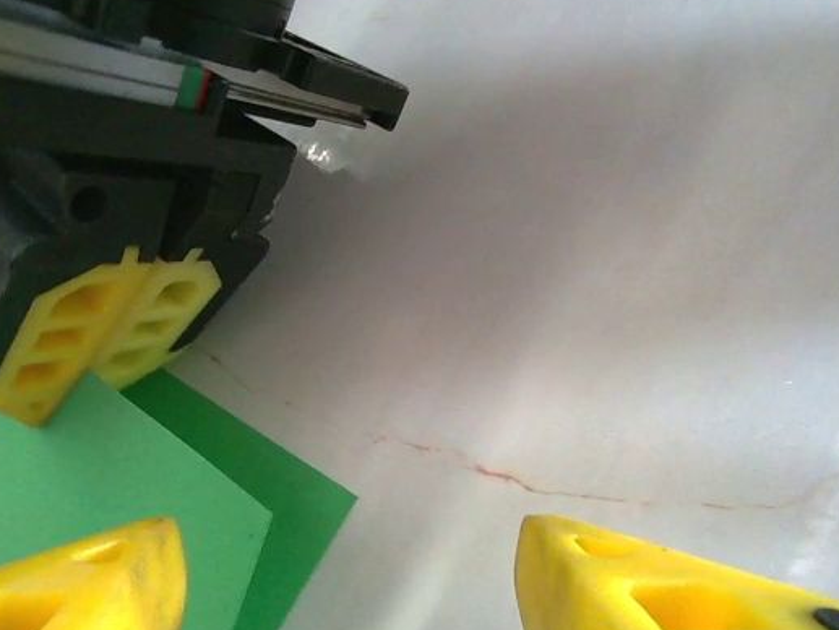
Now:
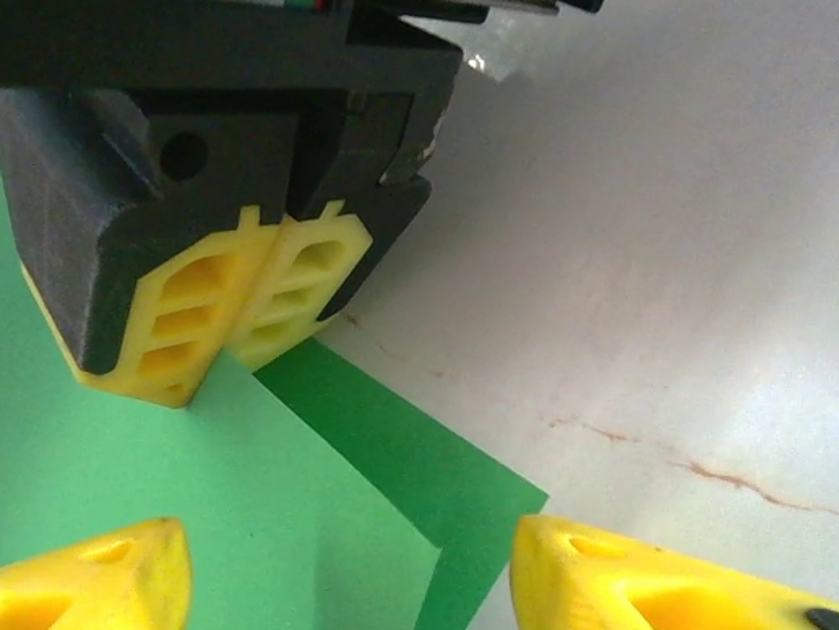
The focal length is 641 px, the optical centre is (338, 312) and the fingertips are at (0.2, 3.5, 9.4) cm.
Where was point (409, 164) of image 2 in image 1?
[254, 226]
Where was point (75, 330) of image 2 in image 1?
out of view
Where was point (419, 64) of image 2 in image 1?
[266, 154]
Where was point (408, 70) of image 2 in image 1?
[257, 158]
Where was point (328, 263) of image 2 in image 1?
[184, 301]
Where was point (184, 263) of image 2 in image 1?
[74, 287]
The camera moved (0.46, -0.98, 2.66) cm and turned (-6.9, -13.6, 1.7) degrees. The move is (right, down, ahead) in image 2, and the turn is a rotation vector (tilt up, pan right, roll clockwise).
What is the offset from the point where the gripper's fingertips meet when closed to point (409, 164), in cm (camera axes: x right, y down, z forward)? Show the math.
Same point in image 1: (254, 226)
Lens distortion: small
With the camera's turn undone = (254, 226) rotated by (6.9, 13.6, -1.7) degrees = (403, 146)
Shift in y = 146 - 164 = -18 px
Pixels from centre = 146 - 312 = -166 px
Depth = (focal length * move down - pixels from centre * move ahead) / shift = (641 * (-0.98) - (-166) * 2.66) / (-18) = (-628.18 - (-441.56)) / (-18) = -186.62 / (-18) = 10.4 cm
Right of the camera = (x - centre x) * depth / focal length = (409 - 338) * 10.4 / 641 = 1.2 cm
Down from the camera = (y - centre y) * depth / focal length = (164 - 312) * 10.4 / 641 = -2.4 cm
Offset = (right, down, depth) - fingertips = (1.2, -2.4, 10.4) - (0.2, 3.5, 9.4) = (1.0, -5.9, 1.0) cm
If I closed now, would that point be between the fingertips? no
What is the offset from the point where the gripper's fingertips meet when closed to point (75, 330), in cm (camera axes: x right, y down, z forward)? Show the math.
Same point in image 1: out of view, so can't triangulate
Estimated depth ≈ 9.3 cm
Right of the camera = (x - centre x) * depth / focal length = (75 - 338) * 9.3 / 641 = -3.8 cm
Down from the camera = (y - centre y) * depth / focal length = (330 - 312) * 9.3 / 641 = 0.3 cm
Offset = (right, down, depth) - fingertips = (-3.8, 0.3, 9.3) - (0.2, 3.5, 9.4) = (-4.0, -3.2, -0.1) cm
If I closed now, would that point be between the fingertips? no
